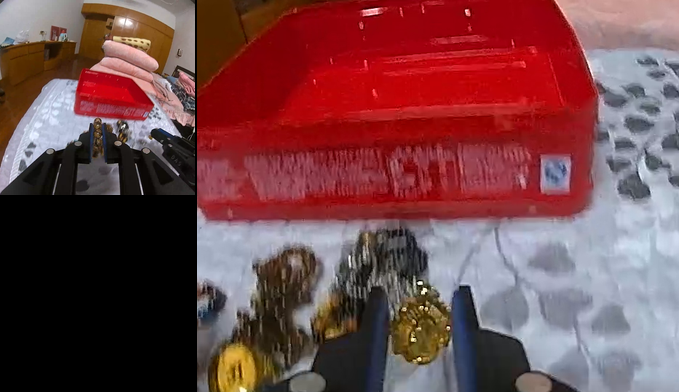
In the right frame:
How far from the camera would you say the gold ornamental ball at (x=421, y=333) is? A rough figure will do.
122 millimeters
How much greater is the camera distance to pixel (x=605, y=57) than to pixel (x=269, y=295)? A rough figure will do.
173 millimeters
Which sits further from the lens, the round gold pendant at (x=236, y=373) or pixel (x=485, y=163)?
pixel (x=485, y=163)
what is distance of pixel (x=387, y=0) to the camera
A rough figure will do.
382 millimeters
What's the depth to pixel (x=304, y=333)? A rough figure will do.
192 millimeters
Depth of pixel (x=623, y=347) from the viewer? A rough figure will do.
171 millimeters
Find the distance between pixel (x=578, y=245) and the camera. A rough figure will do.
219 millimeters
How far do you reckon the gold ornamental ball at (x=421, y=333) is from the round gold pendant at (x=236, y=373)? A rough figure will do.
106 millimeters
